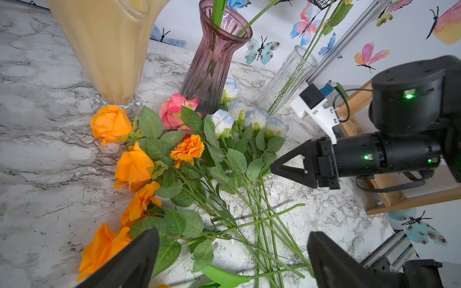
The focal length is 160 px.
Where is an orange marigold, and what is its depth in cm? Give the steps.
Location: (189, 149)
Edge pixels: (181, 142), (193, 159)
Size in the image = √((193 - 181)² + (159 - 142)²) = 21 px
Real size ≈ 3.9 cm
Distance from the camera = focal length × real size / size in the image = 160 × 3.9 / 21 = 29.7 cm
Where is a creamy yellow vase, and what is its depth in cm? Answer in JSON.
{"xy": [106, 28], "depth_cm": 18.3}
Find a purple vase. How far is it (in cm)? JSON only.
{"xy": [204, 82], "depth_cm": 33.5}
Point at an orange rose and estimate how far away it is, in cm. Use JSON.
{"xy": [109, 124], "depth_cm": 27.3}
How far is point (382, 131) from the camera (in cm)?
19.1
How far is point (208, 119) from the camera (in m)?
0.33
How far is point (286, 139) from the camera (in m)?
0.54
